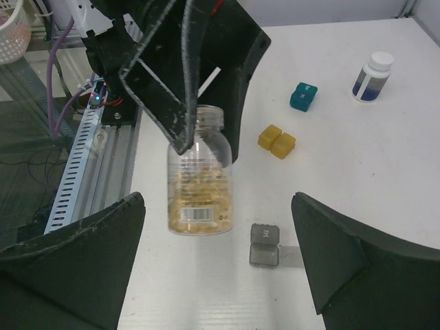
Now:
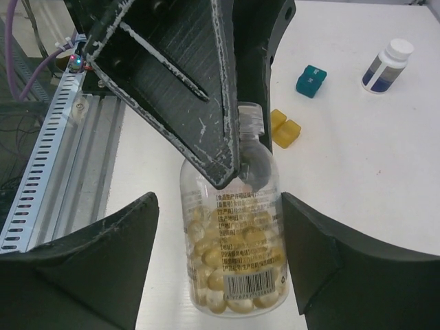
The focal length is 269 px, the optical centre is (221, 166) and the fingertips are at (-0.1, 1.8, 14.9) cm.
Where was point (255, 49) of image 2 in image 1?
[233, 71]
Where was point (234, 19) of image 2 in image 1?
[201, 55]
